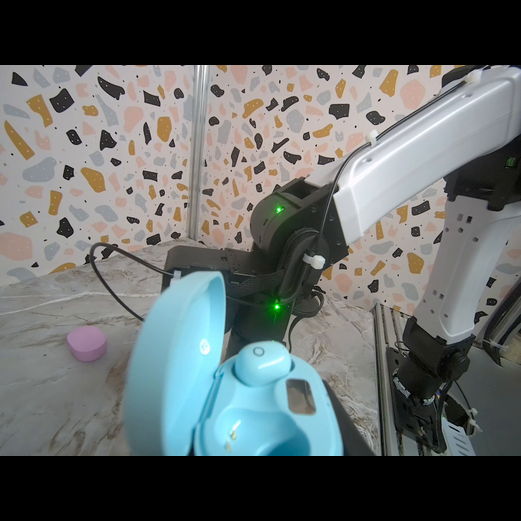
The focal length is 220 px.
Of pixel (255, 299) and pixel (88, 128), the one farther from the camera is pixel (88, 128).
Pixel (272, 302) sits 0.187 m from the camera.
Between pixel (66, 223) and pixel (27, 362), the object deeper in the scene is pixel (66, 223).
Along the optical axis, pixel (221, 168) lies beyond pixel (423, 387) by 0.447 m.
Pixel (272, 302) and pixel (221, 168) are 0.720 m apart.
